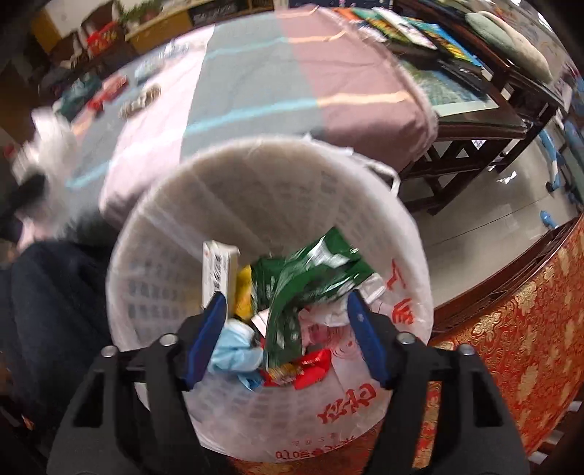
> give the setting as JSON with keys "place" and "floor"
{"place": "indoor room with wooden furniture", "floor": "shiny grey tiles"}
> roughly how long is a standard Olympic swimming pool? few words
50 metres
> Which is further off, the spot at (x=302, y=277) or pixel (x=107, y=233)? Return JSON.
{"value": "pixel (x=107, y=233)"}
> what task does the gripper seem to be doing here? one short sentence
It seems to be dropping a dark green wrapper or scrap into a trash bin.
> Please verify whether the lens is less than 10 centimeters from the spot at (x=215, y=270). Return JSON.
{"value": false}
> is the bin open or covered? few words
open, no lid on
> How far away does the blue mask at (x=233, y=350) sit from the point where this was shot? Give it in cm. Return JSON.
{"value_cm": 19.9}
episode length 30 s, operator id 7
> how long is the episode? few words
30 s
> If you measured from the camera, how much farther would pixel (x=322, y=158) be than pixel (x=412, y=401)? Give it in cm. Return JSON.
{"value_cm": 13.8}
